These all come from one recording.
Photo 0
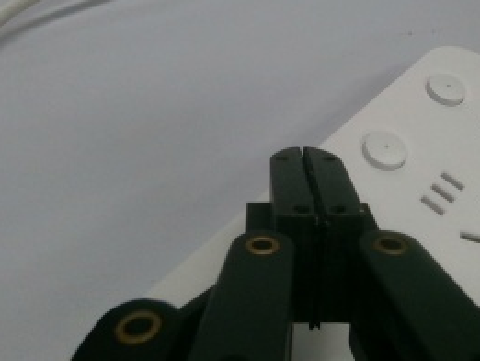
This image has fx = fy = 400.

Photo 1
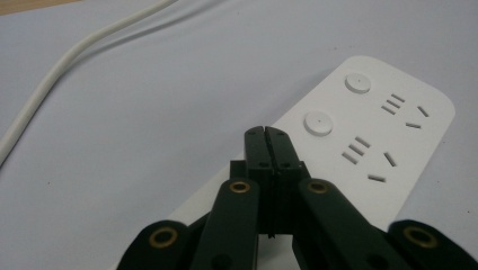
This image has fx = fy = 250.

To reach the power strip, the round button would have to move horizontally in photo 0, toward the right.
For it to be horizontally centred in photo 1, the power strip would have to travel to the left.
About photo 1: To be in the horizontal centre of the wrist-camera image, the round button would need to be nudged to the left.
